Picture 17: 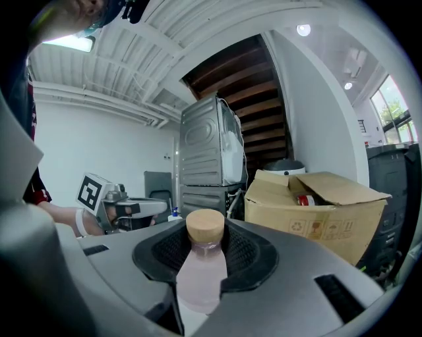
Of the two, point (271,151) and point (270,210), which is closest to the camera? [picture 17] I'd say point (270,210).
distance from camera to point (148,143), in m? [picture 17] The camera is 1.99 meters from point (148,143).
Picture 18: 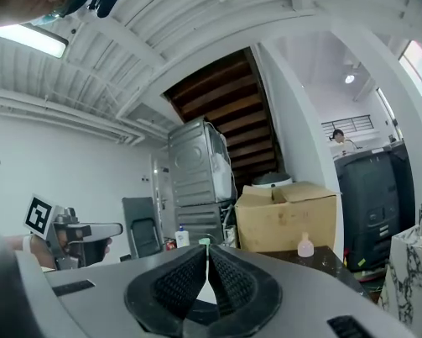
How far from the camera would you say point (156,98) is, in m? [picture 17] Maybe 1.57 meters.
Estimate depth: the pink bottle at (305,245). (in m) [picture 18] 0.44 meters or so.
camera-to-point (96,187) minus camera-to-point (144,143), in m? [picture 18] Depth difference is -1.13 meters.
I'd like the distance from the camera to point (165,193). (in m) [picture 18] Point (165,193) sits about 2.81 meters away.
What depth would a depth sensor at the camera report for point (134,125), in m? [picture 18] Its depth is about 1.93 meters.
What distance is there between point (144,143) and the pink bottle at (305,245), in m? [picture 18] About 3.14 meters apart.
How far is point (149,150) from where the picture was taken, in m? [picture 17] Depth: 2.00 meters.
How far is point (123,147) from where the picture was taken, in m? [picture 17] Around 1.54 meters.
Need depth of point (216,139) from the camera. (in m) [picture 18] Close to 1.35 meters.
